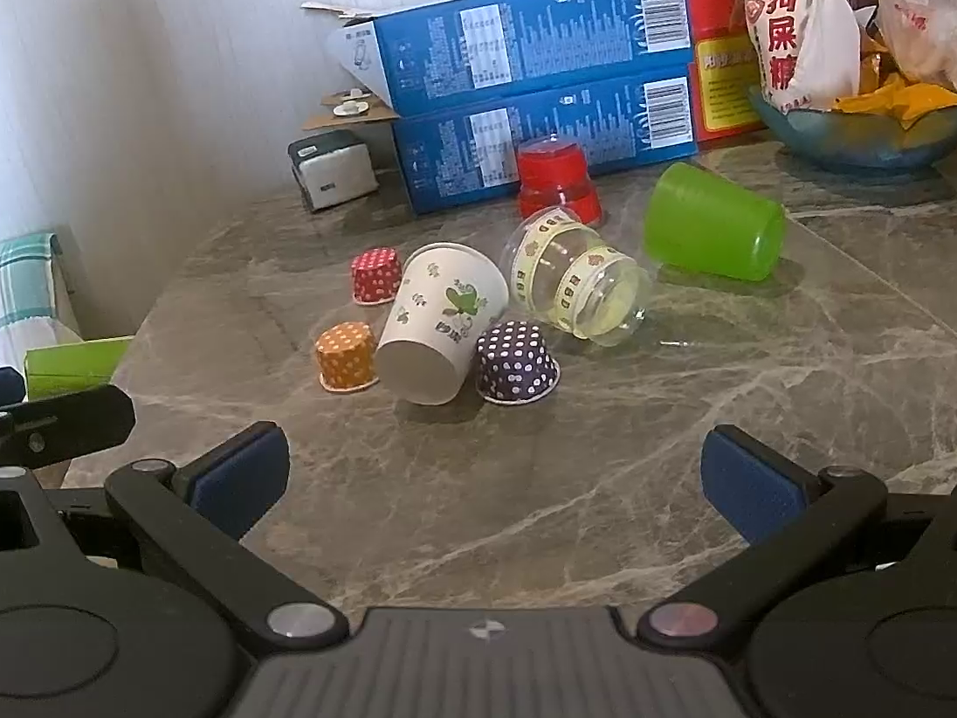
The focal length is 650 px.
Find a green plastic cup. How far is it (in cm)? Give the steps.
Position in the image: (705, 223)
Edges: (702, 272), (727, 181)
Span in pixels = √((727 - 702)² + (272 - 181)²) = 94 px
Actual span ≈ 6.5 cm
Depth = focal length × actual span / span in pixels = 650 × 6.5 / 94 = 44.9 cm
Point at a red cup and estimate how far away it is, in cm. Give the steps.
Position in the image: (554, 175)
Edges: (520, 183), (590, 178)
Span in pixels = √((590 - 520)² + (183 - 178)²) = 70 px
Actual span ≈ 6.0 cm
Depth = focal length × actual span / span in pixels = 650 × 6.0 / 70 = 55.7 cm
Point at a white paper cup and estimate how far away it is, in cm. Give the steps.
Position in the image: (452, 293)
Edges: (407, 400), (472, 249)
Span in pixels = √((472 - 407)² + (400 - 249)²) = 164 px
Actual span ≈ 10.1 cm
Depth = focal length × actual span / span in pixels = 650 × 10.1 / 164 = 40.0 cm
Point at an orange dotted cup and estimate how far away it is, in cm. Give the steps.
Position in the image: (346, 348)
Edges: (342, 323), (349, 392)
Span in pixels = √((349 - 342)² + (392 - 323)²) = 69 px
Actual span ≈ 4.6 cm
Depth = focal length × actual span / span in pixels = 650 × 4.6 / 69 = 43.3 cm
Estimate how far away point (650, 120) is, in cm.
65.7
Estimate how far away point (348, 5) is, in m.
0.80
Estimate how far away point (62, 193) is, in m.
0.82
